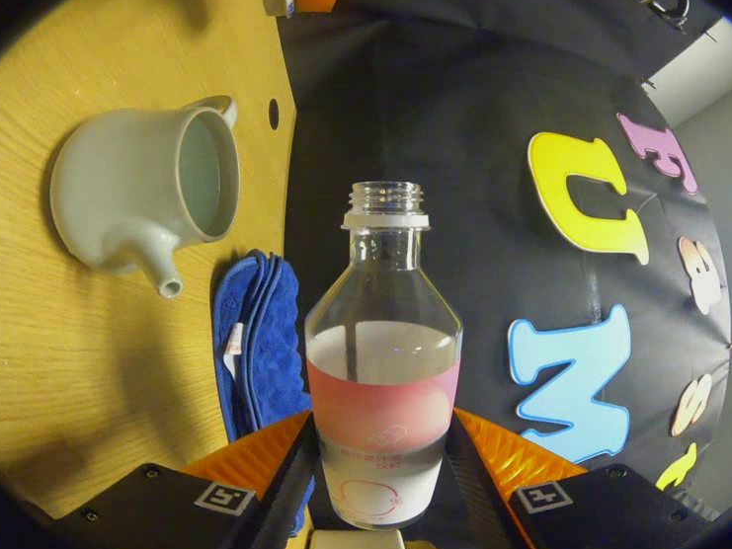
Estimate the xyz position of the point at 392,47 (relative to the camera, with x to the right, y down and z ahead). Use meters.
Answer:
(0.050, -0.568, 0.524)

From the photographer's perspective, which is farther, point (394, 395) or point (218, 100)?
point (218, 100)

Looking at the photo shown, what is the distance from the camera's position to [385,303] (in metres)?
0.101

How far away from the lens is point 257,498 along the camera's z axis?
0.214 feet

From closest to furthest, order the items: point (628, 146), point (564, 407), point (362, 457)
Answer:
1. point (362, 457)
2. point (564, 407)
3. point (628, 146)

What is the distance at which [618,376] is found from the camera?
0.450 metres

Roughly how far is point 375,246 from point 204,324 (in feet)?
0.546

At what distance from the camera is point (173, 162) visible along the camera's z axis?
0.077 metres

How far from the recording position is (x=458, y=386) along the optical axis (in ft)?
1.445

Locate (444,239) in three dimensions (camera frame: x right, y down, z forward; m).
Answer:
(0.124, -0.064, 0.490)

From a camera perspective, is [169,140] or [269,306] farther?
[269,306]

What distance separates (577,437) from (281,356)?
0.553m

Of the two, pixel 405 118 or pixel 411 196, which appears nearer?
pixel 411 196

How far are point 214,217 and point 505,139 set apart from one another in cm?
58.0

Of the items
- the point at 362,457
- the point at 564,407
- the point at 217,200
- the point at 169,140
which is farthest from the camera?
the point at 564,407

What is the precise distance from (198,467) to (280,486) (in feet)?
0.104

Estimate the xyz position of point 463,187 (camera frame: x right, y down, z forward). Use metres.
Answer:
(0.163, -0.167, 0.496)

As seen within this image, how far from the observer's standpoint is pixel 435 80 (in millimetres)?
532

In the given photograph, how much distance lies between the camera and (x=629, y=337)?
469mm

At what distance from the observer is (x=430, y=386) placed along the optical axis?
99 millimetres

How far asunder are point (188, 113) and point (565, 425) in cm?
65.2

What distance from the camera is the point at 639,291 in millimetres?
493

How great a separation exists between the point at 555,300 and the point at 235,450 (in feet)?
1.754
